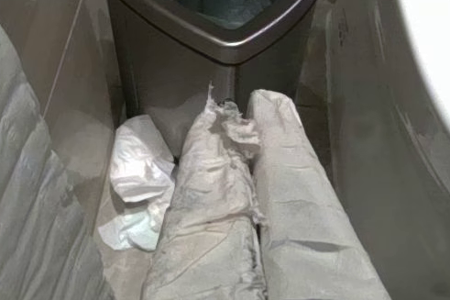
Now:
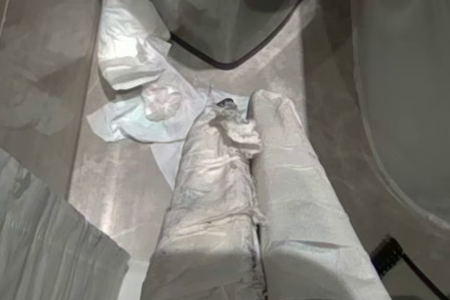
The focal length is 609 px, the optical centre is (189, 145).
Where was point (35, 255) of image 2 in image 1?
[68, 269]
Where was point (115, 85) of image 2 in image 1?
[125, 198]
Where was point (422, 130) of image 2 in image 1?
[395, 237]
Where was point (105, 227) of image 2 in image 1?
out of view
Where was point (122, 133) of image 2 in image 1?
[129, 242]
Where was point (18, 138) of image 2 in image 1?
hidden
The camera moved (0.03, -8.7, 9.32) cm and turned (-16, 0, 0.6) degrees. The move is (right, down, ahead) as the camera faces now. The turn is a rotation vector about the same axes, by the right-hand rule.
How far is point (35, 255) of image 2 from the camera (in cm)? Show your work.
Match in image 1: (68, 269)
Lens distortion: small
With the camera's turn undone = (68, 269) rotated by (16, 0, -0.6) degrees = (70, 98)
Disparity in y = 98 - 255 = -157 px
Pixels from centre = 98 - 145 = -47 px
Depth = (focal length * move down - pixels from centre * move ahead) / disparity = (609 * (-8.7) - (-47) * 9.32) / (-157) = (-5298.3 - (-438.04)) / (-157) = -4860.26 / (-157) = 31.0 cm
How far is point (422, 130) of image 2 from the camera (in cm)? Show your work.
Match in image 1: (395, 237)
Lens distortion: small
With the camera's turn undone = (395, 237) rotated by (16, 0, -0.6) degrees = (395, 64)
Disparity in y = 64 - 130 = -66 px
Pixels from centre = 64 - 145 = -81 px
Depth = (focal length * move down - pixels from centre * move ahead) / disparity = (609 * (-8.7) - (-81) * 9.32) / (-66) = (-5298.3 - (-754.92)) / (-66) = -4543.38 / (-66) = 68.8 cm
